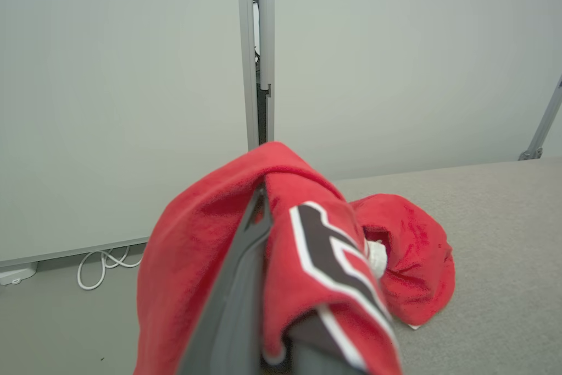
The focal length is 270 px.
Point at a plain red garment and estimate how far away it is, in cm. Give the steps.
Position in the image: (411, 266)
Opposite edges: (390, 194), (434, 315)
Size in pixels = √((434 − 390)² + (315 − 194)²) = 129 px
Actual size ≈ 12.8 cm
Distance = focal length × actual size / size in pixels = 270 × 12.8 / 129 = 26.8 cm
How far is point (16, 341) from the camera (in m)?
0.596
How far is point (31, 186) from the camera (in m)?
0.634
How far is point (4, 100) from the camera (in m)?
0.534
